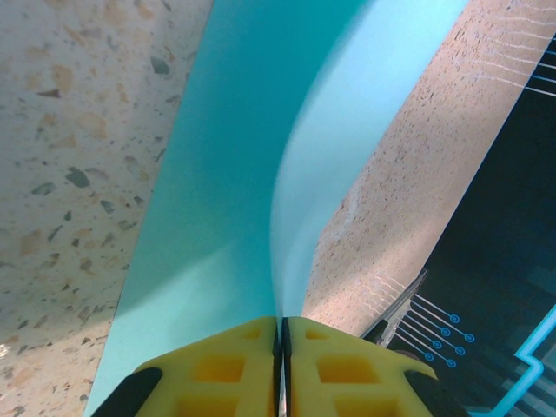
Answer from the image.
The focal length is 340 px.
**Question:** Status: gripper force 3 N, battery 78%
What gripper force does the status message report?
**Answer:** 3 N

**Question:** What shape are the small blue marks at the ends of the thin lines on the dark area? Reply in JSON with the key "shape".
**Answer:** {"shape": "circle"}

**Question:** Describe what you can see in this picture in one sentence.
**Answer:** A yellow gripper is at a light blue-green sheet that curls up between its fingers, on a beige speckled surface, with a dark area bearing blue circuit-like lines to the right.

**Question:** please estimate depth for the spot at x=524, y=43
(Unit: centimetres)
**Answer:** 32.4 centimetres

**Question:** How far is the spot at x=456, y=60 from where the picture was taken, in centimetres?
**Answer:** 19.6 centimetres

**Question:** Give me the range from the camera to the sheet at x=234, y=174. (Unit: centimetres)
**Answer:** 9.7 centimetres

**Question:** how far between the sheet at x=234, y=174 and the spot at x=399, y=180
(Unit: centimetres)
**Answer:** 16.0 centimetres

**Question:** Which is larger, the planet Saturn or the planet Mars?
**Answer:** Saturn

